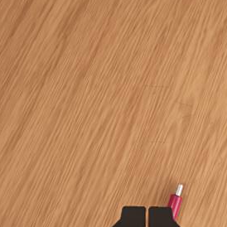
The depth of point [28, 153] is 12 inches.
The scene depth at point [116, 112] is 12 inches.
Point [172, 0] is at a depth of 13 inches.
The range from the camera to the plug seen at [175, 200] is 11 inches.
A string stretched from point [22, 64] to the plug seen at [175, 200] would measure 8 inches.
The scene depth at point [22, 64] is 13 inches.
Between point [172, 0] and point [1, 80], the distance is 8 inches.
